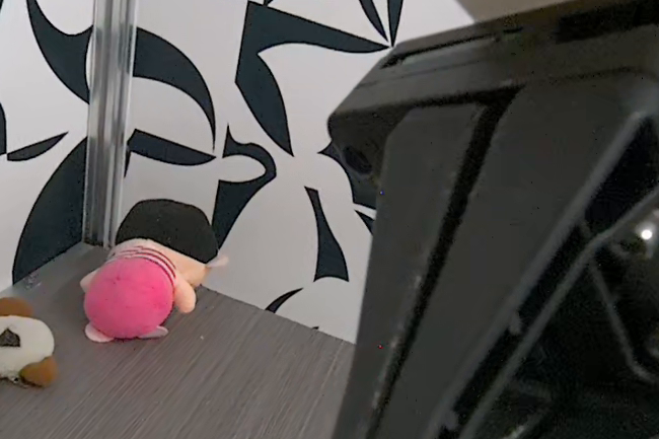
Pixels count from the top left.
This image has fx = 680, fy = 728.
(1) Drag the pink plush toy horizontally toward the nearest side edge of the frame. Which of its sides is at the front, right or left?
(A) right
(B) left
Solution: (B)
(2) If a cover slid in from the right edge of the image, would the brown-and-white plush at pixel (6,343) be hidden before or after the pink plush toy?
(A) after
(B) before
Solution: (A)
(3) To tow the brown-and-white plush toward the nearer side edge of the picture, do you pull it right?
(A) no
(B) yes
Solution: (A)
